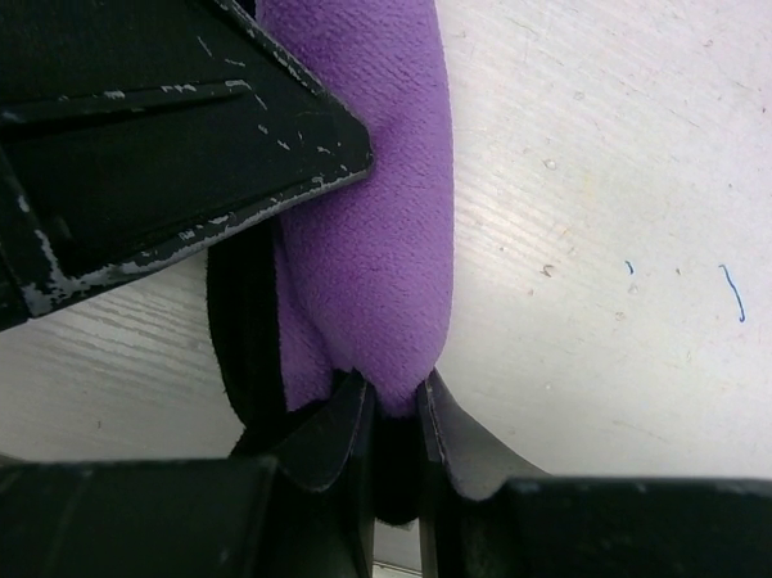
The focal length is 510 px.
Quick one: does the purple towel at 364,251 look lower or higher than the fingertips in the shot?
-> higher
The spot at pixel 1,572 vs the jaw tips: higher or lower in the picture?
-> lower
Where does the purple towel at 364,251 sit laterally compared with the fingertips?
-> 0.8 cm to the left
